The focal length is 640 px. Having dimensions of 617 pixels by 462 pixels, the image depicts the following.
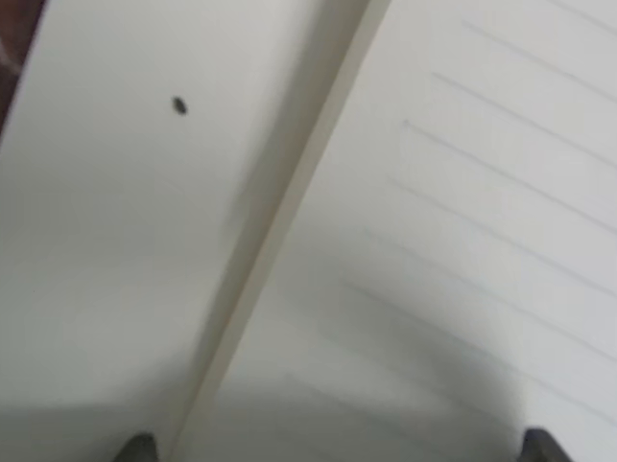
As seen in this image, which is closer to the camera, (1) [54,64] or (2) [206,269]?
(1) [54,64]

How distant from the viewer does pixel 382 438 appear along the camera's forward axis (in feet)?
0.338

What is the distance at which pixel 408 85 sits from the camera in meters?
0.092

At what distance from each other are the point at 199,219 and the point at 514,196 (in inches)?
1.87

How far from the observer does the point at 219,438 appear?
104 mm

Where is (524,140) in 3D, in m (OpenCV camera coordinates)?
(0.032, -0.013, 0.093)

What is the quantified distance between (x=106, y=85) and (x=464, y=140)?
5.1 centimetres

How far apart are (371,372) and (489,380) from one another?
0.018m

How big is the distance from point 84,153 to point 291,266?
33mm

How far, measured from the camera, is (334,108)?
0.096 m

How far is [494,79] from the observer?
91 mm

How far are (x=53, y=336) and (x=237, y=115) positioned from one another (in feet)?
0.125

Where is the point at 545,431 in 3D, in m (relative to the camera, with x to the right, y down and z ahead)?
(0.034, 0.025, 0.097)

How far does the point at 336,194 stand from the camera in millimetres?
96

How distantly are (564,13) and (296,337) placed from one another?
0.196 feet

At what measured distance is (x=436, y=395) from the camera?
0.333 ft

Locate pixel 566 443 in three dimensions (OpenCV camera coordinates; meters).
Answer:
(0.039, 0.029, 0.104)

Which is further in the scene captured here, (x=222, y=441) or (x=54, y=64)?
(x=222, y=441)

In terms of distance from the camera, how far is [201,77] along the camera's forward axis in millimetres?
93

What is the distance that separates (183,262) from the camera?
0.331 ft
